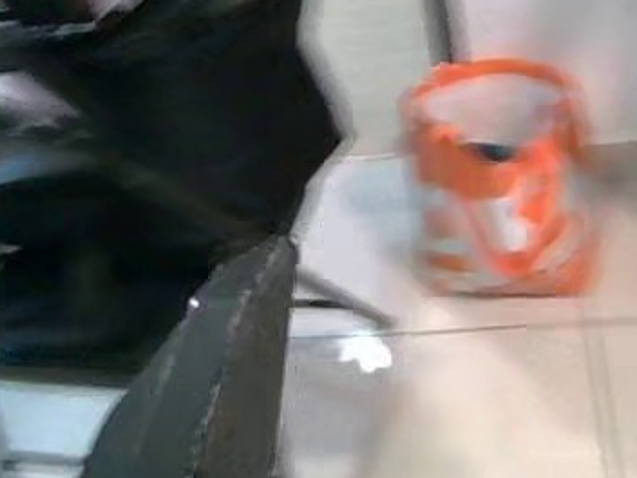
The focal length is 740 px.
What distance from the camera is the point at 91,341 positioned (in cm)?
85.9

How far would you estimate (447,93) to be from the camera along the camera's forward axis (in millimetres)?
1182

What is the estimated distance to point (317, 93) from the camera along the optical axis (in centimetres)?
97.6

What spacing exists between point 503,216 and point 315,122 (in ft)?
1.037

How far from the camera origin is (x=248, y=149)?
874 millimetres

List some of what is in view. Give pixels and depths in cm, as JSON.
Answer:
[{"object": "orange bag", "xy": [500, 176], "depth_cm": 102.5}]

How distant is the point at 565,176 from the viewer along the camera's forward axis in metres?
1.073

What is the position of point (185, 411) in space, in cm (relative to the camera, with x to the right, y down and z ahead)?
(-1.3, 1.7, 7.7)

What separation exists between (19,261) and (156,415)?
36.05 inches

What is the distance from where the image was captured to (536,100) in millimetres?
1145

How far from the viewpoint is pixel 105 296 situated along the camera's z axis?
873 millimetres

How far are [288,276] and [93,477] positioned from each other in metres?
0.047

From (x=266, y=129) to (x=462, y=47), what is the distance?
42.3 centimetres

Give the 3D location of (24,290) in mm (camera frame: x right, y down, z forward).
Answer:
(-339, 58, 912)

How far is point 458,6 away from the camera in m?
1.100
